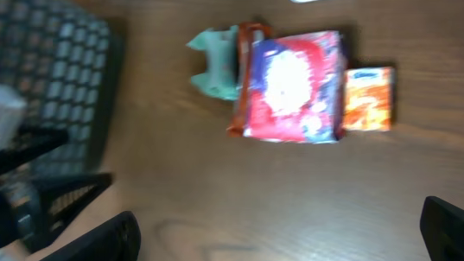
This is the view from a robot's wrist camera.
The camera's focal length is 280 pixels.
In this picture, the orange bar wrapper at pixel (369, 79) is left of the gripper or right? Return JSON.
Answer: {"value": "right"}
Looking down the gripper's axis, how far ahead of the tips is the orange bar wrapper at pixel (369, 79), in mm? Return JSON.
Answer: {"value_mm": 244}
